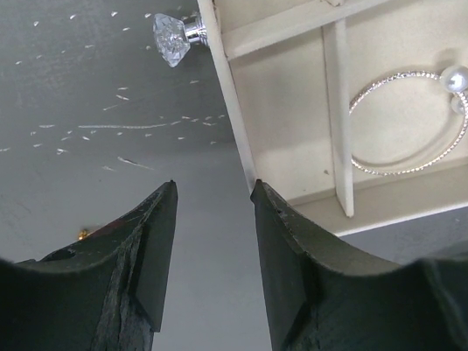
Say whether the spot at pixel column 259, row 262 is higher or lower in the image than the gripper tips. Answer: lower
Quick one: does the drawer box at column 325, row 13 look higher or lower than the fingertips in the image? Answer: higher
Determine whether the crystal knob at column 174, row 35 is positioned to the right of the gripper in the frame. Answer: no
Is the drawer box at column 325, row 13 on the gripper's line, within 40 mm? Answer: no
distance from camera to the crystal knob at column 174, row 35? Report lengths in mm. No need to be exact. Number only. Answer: 130
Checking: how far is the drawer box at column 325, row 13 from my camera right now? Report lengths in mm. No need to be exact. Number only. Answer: 120
